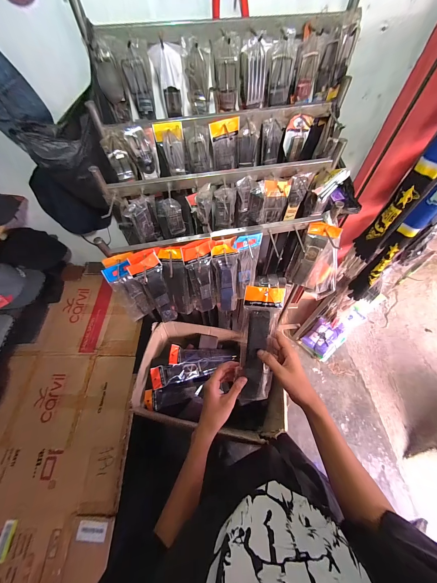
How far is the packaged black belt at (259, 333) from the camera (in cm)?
45.8
